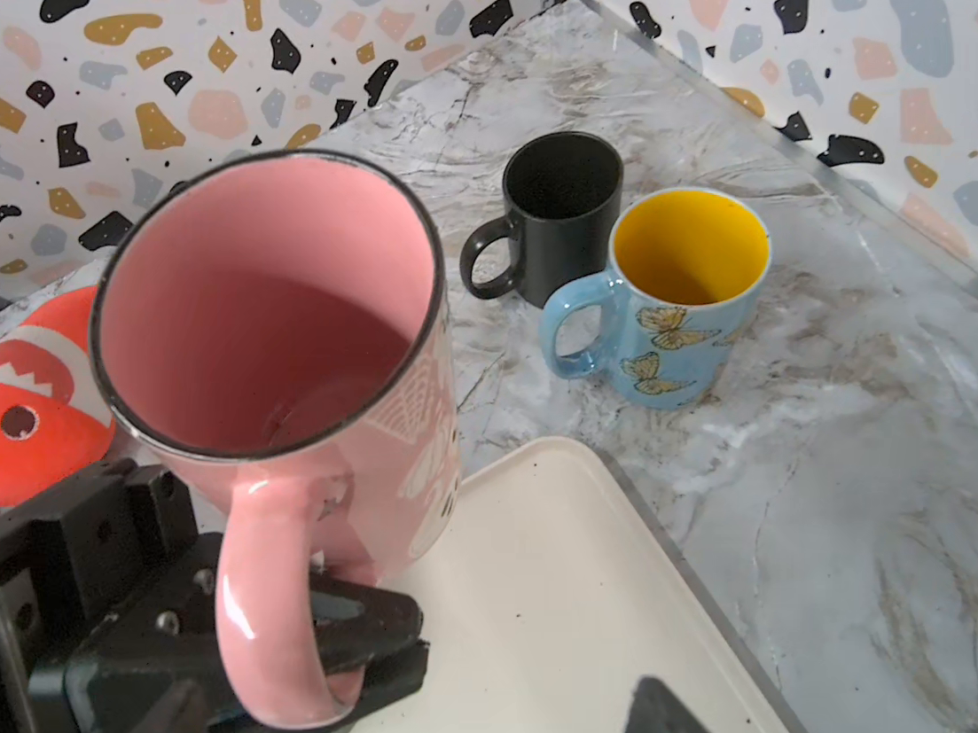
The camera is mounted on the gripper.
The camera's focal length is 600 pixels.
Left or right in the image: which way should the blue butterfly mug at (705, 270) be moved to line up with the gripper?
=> Left.
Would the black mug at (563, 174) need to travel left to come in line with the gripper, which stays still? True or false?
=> True.
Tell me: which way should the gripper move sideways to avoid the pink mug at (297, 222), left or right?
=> Right.
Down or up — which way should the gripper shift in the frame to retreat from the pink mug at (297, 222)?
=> Down.
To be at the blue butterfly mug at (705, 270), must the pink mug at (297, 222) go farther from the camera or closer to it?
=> Farther.
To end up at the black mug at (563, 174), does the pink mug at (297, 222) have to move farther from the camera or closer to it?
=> Farther.
